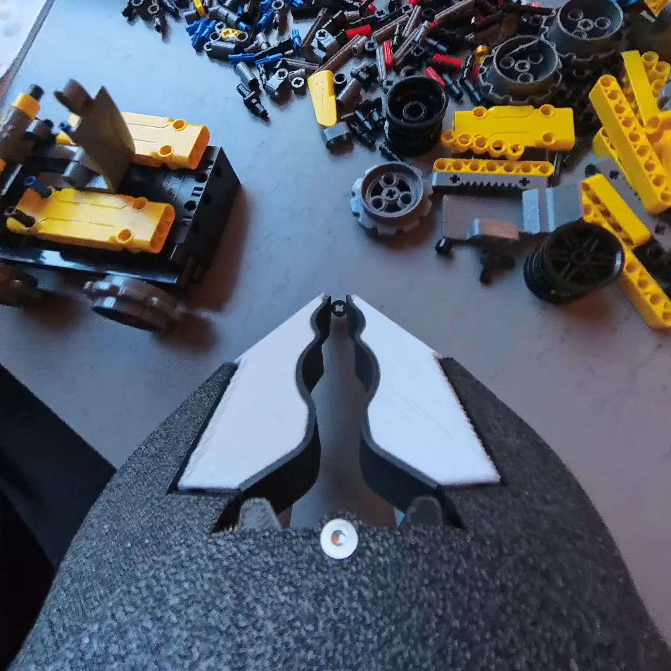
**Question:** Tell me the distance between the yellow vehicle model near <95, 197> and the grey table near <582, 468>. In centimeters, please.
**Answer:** Estimated: 23.8 cm.

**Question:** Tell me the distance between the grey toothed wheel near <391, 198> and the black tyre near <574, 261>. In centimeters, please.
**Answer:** Estimated: 8.3 cm.

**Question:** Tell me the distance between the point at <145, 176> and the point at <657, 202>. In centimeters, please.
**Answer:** Estimated: 23.2 cm.

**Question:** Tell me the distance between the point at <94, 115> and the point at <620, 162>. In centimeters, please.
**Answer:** Estimated: 22.4 cm.

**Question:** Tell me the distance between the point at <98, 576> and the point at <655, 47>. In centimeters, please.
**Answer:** Estimated: 28.4 cm.

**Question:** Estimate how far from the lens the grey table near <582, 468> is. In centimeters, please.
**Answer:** 13.0 cm.

